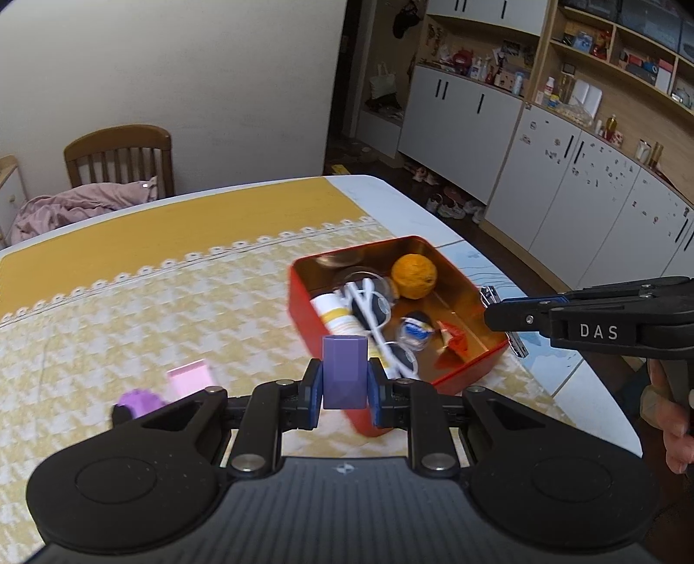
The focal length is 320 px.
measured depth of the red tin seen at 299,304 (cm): 32.0
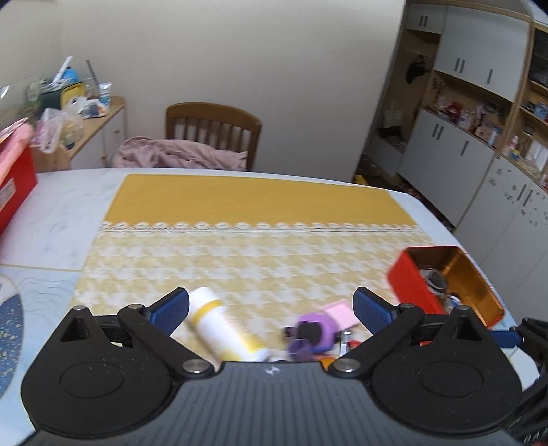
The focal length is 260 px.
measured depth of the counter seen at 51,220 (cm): 34.9
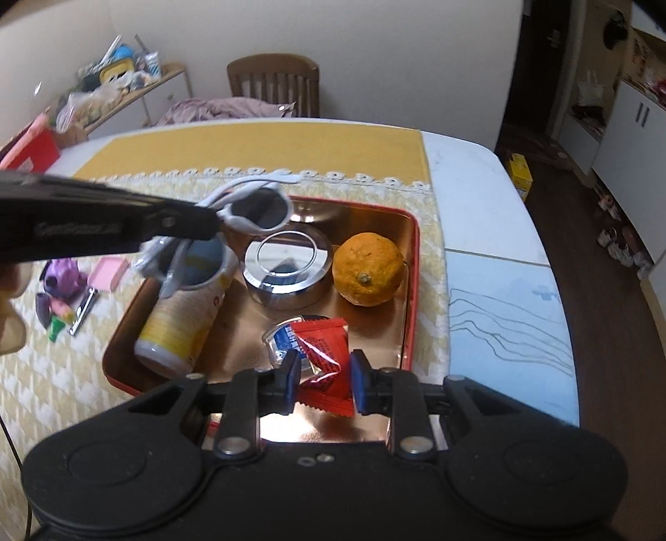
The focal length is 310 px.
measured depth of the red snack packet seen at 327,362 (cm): 13.2
